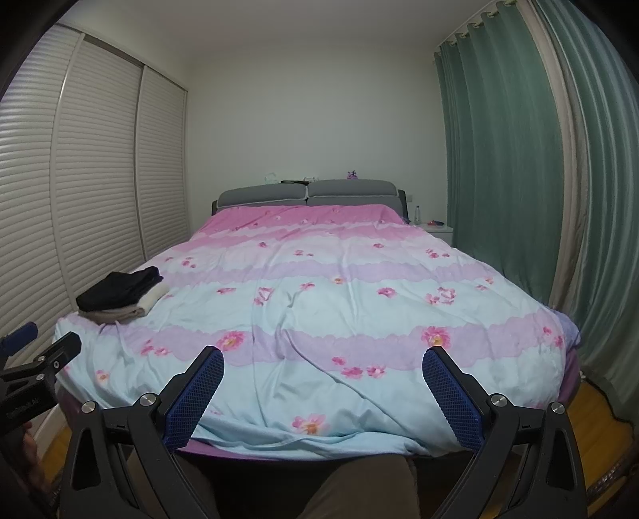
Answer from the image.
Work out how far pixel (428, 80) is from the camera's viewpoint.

Approximately 1982mm.

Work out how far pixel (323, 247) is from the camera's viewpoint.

Approximately 1120mm.

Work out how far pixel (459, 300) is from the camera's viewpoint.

Approximately 673mm.

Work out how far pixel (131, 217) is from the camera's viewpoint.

Approximately 1504mm.

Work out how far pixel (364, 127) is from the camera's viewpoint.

Approximately 2250mm.

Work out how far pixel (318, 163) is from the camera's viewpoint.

Approximately 2381mm.

